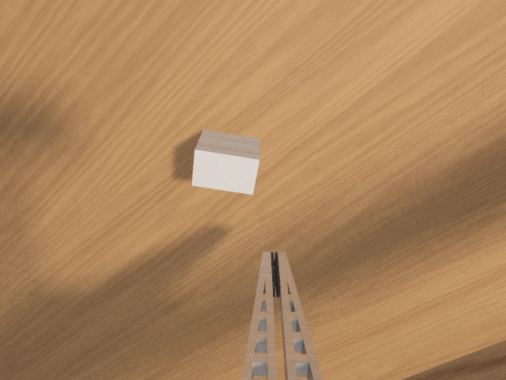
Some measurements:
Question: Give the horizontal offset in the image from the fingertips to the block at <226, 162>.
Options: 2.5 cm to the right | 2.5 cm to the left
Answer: 2.5 cm to the left

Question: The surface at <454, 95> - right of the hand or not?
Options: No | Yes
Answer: Yes

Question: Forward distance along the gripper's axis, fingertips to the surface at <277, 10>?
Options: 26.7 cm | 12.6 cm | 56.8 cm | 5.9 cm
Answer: 5.9 cm

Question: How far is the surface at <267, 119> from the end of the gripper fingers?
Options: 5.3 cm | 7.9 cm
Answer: 7.9 cm

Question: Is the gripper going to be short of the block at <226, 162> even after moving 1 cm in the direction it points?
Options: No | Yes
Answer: Yes

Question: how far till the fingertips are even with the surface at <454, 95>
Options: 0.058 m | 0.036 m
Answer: 0.058 m

